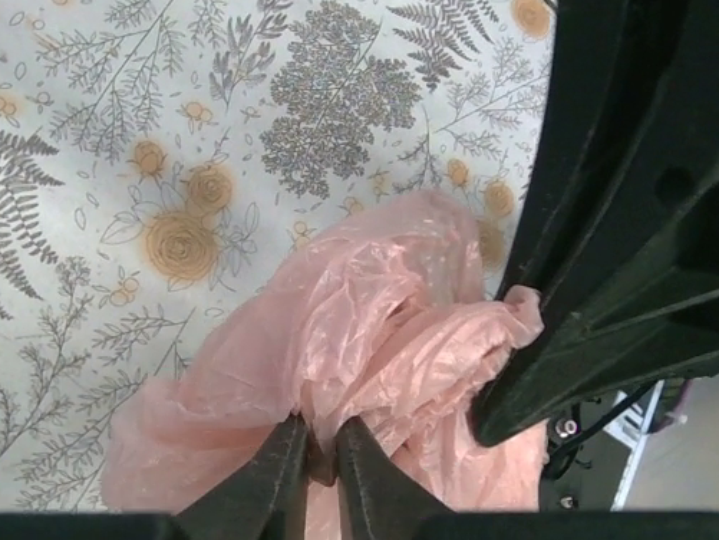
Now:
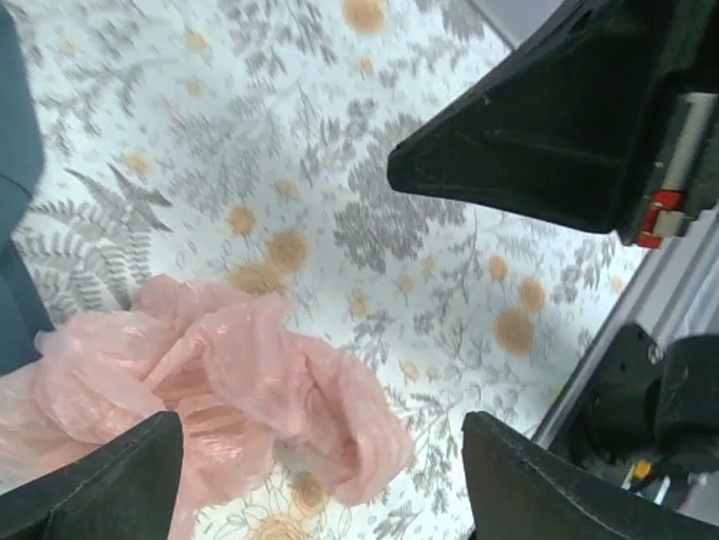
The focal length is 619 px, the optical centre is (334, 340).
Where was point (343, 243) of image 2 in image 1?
[276, 168]
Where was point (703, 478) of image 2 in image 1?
[698, 372]
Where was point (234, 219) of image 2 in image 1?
[139, 157]
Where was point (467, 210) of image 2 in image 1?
[414, 108]
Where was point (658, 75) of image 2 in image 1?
moved
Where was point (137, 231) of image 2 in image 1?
[19, 191]
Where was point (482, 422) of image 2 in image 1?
on the gripper
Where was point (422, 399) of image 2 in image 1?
hidden
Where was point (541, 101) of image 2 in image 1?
moved
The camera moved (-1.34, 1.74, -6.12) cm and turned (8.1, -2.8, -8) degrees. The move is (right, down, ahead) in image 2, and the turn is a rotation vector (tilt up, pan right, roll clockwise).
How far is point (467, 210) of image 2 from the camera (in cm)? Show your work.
Same point in image 1: (414, 108)
Lens distortion: small
Without the rotation = (414, 108) rotated by (-8.1, 2.8, 8) degrees = (466, 216)
Disparity in y = 216 − 210 = 6 px, too small to triangulate
Estimated depth ≈ 52.5 cm
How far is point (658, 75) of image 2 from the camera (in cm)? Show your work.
Same point in image 1: it moved, so can't triangulate
Estimated depth ≈ 17.5 cm
